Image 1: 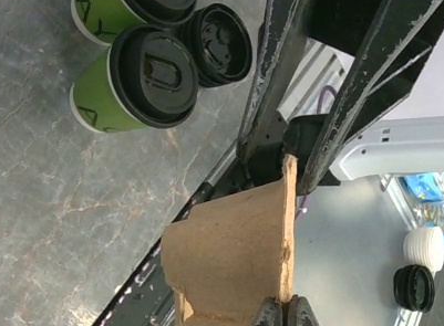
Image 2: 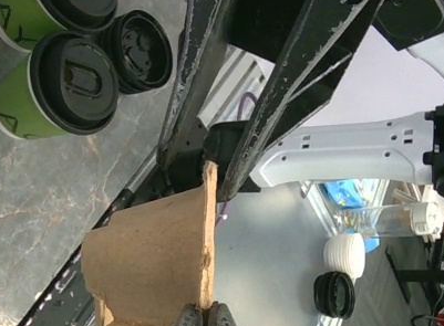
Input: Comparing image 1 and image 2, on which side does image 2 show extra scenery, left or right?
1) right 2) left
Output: 1
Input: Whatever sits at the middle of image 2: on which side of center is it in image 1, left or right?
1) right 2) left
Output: 1
